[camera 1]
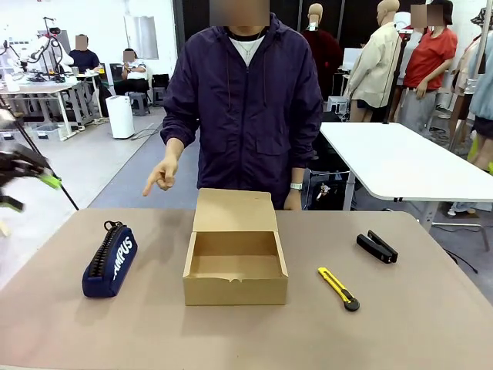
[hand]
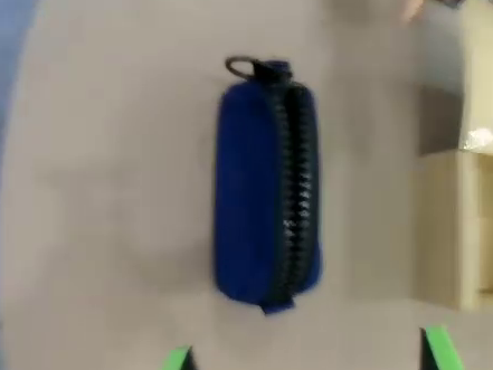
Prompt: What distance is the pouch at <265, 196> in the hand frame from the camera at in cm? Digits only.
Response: 32.9

